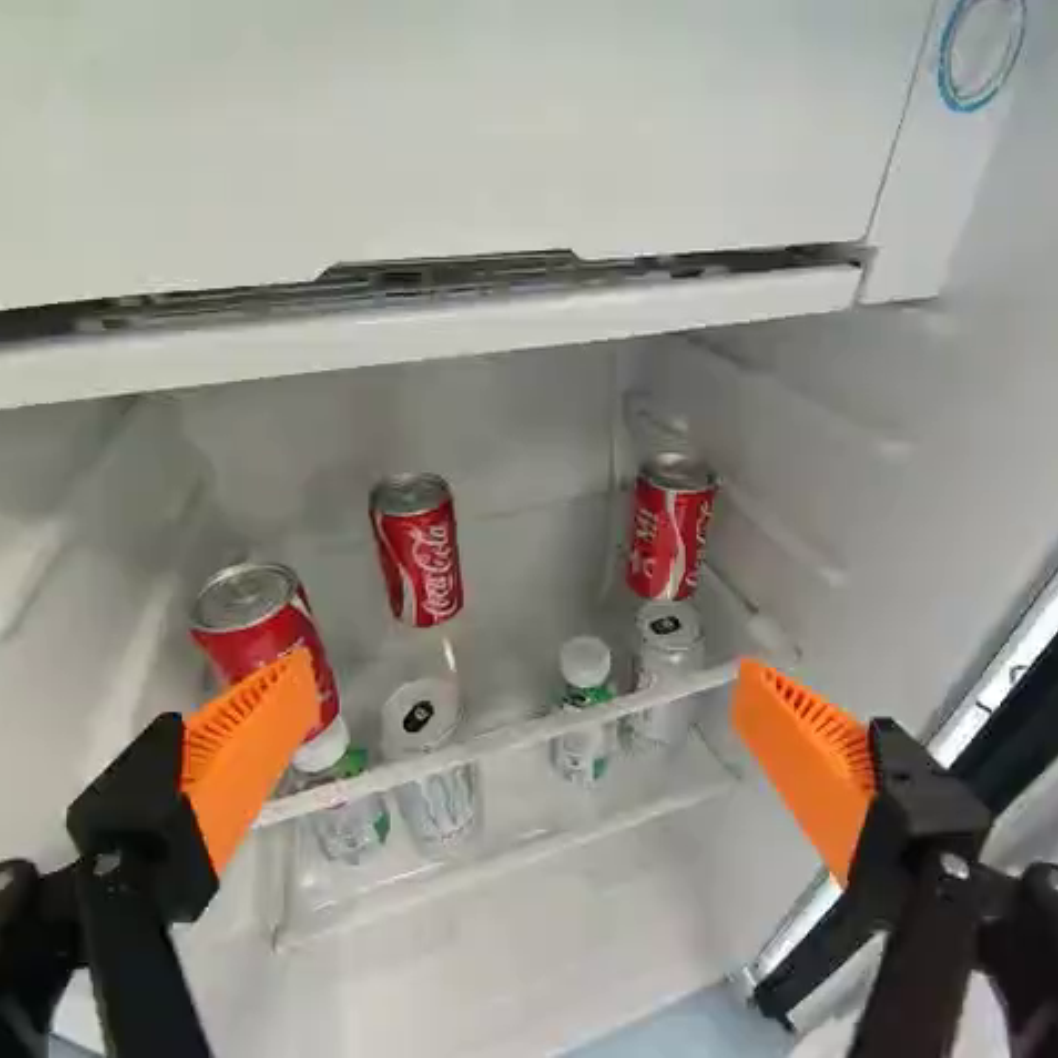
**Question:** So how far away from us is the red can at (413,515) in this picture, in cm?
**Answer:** 34.2 centimeters

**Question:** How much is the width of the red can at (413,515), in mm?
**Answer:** 50 millimeters

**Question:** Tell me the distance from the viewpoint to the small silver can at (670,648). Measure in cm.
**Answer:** 40.5 centimeters

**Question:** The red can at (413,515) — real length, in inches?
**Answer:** 4.4 inches

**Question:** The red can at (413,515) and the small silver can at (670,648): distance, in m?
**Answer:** 0.216 meters

